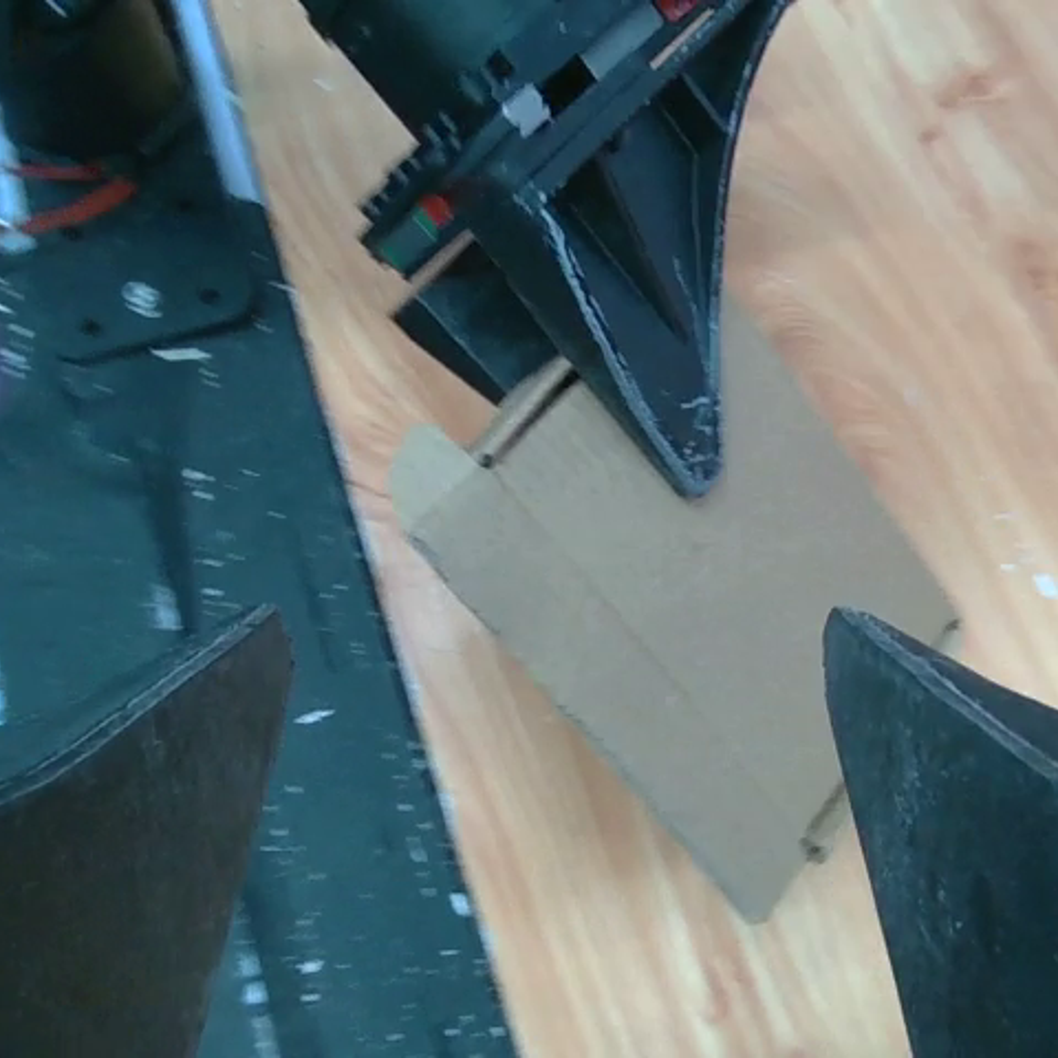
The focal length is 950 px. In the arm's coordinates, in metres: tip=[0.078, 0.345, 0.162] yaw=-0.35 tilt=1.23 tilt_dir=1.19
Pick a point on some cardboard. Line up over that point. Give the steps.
Cardboard: at (649, 596)
Going straight down, the gripper lands at: (504, 752)
Error right in the picture ≈ 0.031 m
Error up in the picture ≈ 0.025 m
Picture right, in the arm's axes = (cos(yaw), sin(yaw)) = (cos(-0.35), sin(-0.35)) = (0.939, -0.343)
Picture up, in the arm's axes = (-sin(yaw), cos(yaw)) = (0.343, 0.939)
Move = error right * picture right + error up * picture up = 0.031 * (0.939, -0.343) + 0.025 * (0.343, 0.939) = (0.038, 0.013) m
Target = tip + move = (0.078, 0.345) + (0.038, 0.013) = (0.116, 0.358) m
Distance to move = sqrt(0.038^2 + 0.013^2) = 0.040 m
Lined up already (within 0.02 m)? 0.040 >= 0.02, so no
